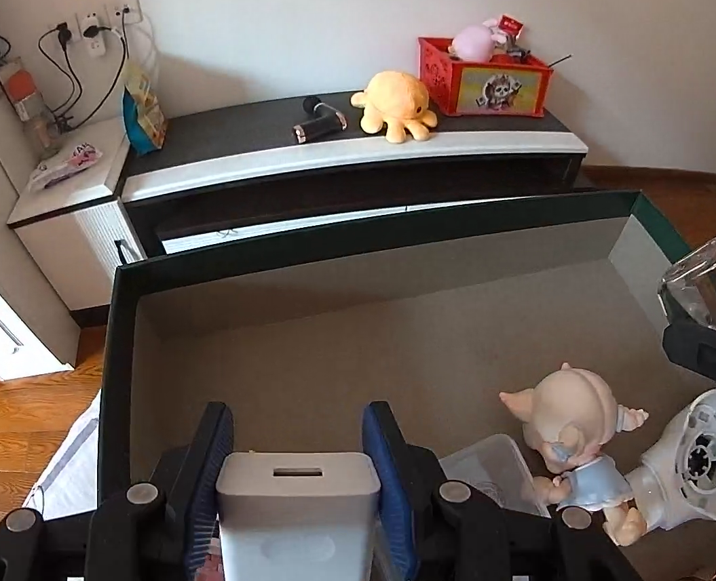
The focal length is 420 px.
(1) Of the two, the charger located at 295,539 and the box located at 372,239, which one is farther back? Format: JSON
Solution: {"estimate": "box"}
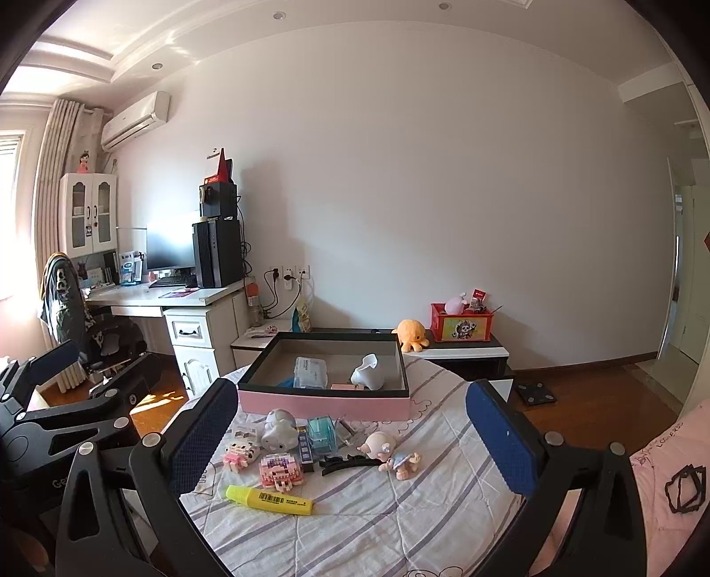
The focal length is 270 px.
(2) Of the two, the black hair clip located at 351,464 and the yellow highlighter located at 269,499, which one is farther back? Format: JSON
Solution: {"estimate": "black hair clip"}
